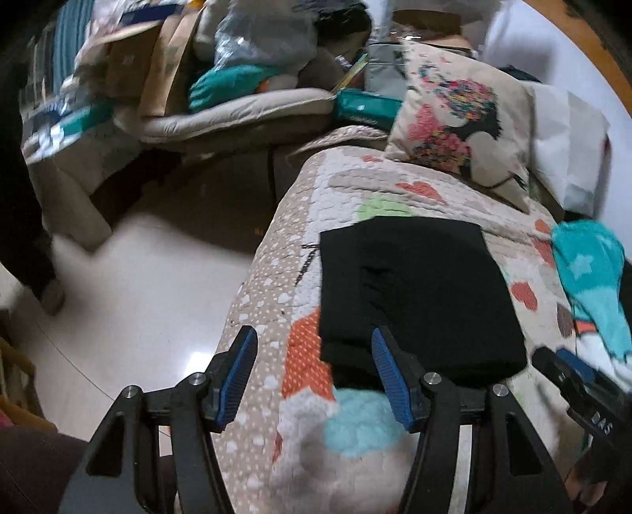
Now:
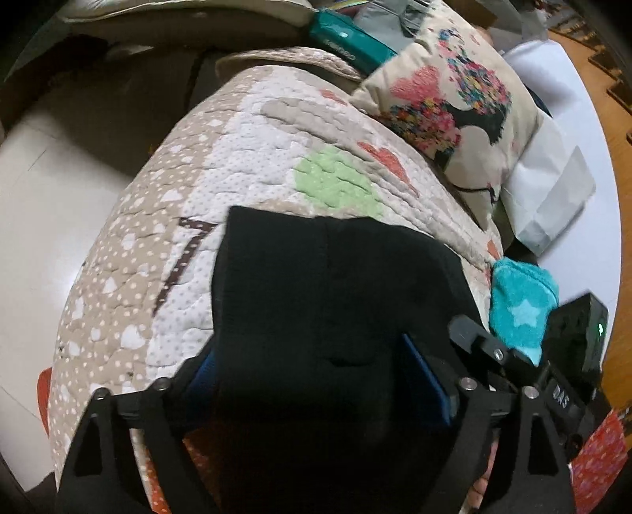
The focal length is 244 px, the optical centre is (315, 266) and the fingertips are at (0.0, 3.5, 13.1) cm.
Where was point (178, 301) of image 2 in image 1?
[308, 277]
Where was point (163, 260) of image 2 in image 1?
[297, 264]
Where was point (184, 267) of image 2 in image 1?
[309, 264]
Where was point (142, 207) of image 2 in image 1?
[278, 246]
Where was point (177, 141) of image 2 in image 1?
[286, 213]
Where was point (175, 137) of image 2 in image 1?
[283, 211]
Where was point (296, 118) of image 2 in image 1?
[351, 183]
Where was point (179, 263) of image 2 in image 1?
[306, 263]
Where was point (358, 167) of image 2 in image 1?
[398, 199]
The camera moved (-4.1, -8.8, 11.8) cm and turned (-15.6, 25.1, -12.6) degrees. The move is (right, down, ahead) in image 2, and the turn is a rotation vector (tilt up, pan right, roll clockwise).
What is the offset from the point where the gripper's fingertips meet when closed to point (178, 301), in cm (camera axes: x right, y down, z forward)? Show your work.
Same point in image 1: (308, 277)
Lens distortion: large, but it has little effect on this depth
Without the rotation = (308, 277) rotated by (15.6, -25.1, 12.6) degrees = (196, 191)
Parallax in y = 191 − 301 = -110 px
Pixels from centre = 191 − 266 = -75 px
Depth = (focal length × move down − pixels from centre × move ahead) / parallax = (244 × (-8.8) − (-75) × 11.8) / (-110) = (-2147.2 − (-885)) / (-110) = -1262.2 / (-110) = 11.5 cm
Right of the camera ≈ -7.3 cm
Down from the camera ≈ 1.9 cm
From the fingertips = (right, down, depth) − fingertips = (-7.3, 1.9, 11.5) − (0.0, 3.5, 13.1) = (-7.3, -1.6, -1.6) cm
Between the fingers? no
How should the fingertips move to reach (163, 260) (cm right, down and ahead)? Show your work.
Same point in image 1: (297, 264)
Lens distortion: large, but it has little effect on this depth
Without the rotation = (297, 264) rotated by (15.6, -25.1, 12.6) degrees = (184, 171)
Parallax in y = 171 − 260 = -89 px
Pixels from centre = 171 − 266 = -95 px
Depth = (focal length × move down − pixels from centre × move ahead) / parallax = (244 × (-8.8) − (-95) × 11.8) / (-89) = (-2147.2 − (-1121)) / (-89) = -1026.2 / (-89) = 11.5 cm
Right of the camera ≈ -8.3 cm
Down from the camera ≈ -0.3 cm
From the fingertips = (right, down, depth) − fingertips = (-8.3, -0.3, 11.5) − (0.0, 3.5, 13.1) = (-8.3, -3.8, -1.6) cm
Between the fingers? no
